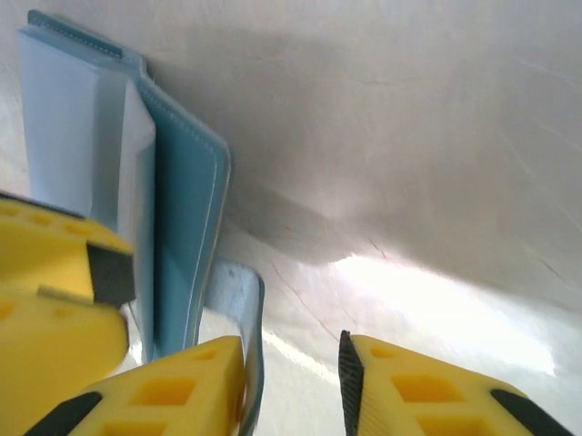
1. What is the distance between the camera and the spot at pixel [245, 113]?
Approximately 0.127m
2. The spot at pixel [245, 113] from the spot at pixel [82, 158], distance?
Approximately 0.087m
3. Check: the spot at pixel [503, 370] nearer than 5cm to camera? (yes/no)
No
